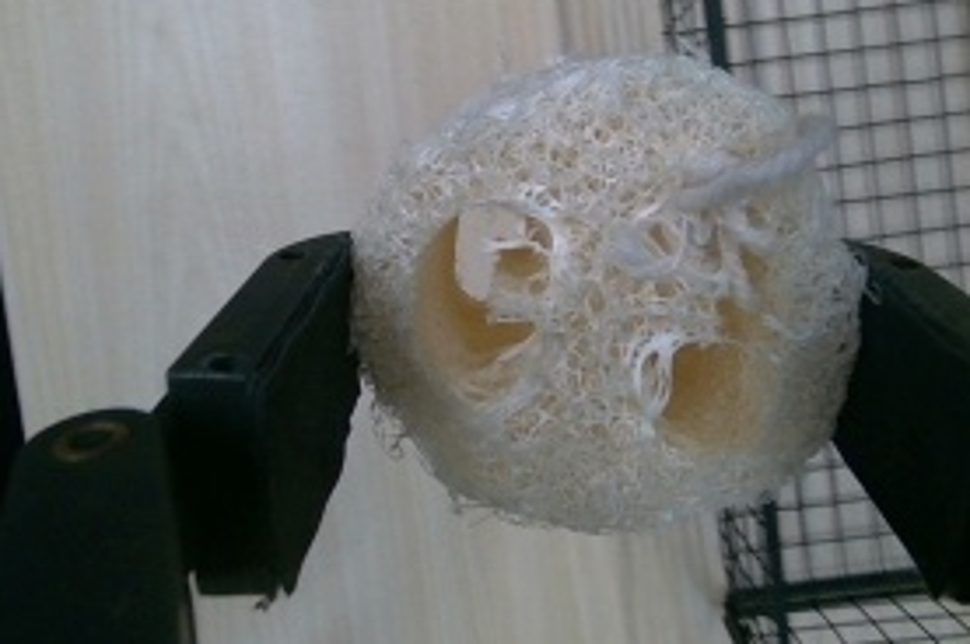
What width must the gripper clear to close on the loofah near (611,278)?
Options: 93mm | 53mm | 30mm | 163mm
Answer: 53mm
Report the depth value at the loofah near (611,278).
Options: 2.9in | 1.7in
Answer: 2.9in
